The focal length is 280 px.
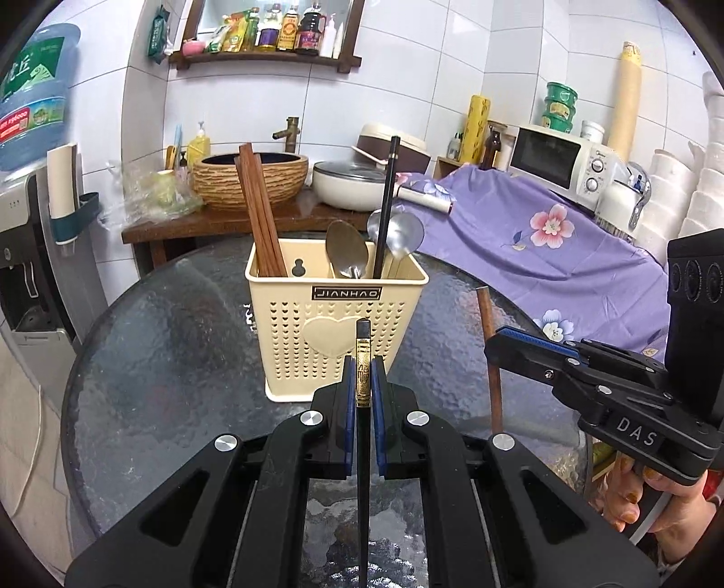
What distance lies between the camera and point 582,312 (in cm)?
59.0

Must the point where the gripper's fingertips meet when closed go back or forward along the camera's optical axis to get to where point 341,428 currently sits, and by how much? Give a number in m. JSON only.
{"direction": "back", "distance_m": 0.052}

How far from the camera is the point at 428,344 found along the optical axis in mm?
386

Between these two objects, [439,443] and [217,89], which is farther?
[217,89]

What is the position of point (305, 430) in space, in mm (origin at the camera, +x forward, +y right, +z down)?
(74, -17, 41)

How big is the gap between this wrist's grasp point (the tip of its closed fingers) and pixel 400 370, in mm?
223

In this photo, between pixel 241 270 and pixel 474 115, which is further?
pixel 474 115

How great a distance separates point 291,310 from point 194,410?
0.550 ft

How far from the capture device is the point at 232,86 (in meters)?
0.77

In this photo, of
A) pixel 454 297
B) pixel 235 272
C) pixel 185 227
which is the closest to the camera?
pixel 235 272

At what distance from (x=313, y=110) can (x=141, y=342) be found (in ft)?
3.46

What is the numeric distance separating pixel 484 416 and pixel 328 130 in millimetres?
1145

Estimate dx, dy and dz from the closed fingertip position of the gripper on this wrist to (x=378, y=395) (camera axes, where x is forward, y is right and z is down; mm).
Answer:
(-37, 6, 1)

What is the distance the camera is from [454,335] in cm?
41.4

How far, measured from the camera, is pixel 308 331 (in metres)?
0.22

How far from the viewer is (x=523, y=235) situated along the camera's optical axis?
81.2 centimetres

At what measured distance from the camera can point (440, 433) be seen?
7.1 centimetres

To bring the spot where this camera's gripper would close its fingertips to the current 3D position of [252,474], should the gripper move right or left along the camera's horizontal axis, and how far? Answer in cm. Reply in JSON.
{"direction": "left", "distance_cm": 3.1}

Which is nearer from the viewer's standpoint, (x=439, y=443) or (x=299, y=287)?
(x=439, y=443)

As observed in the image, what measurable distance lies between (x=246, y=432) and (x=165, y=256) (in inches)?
26.42

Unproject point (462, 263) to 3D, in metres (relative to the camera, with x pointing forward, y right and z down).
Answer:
(0.814, 0.309, -0.088)

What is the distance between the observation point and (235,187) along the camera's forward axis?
25.95 inches

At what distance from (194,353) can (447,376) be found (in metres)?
0.33

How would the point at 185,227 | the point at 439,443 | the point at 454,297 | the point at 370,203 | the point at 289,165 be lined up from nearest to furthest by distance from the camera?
1. the point at 439,443
2. the point at 454,297
3. the point at 185,227
4. the point at 289,165
5. the point at 370,203

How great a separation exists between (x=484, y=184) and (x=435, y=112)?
479mm

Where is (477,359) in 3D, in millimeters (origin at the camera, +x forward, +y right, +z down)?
(373, 169, 97)

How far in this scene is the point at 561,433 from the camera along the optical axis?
0.26 m
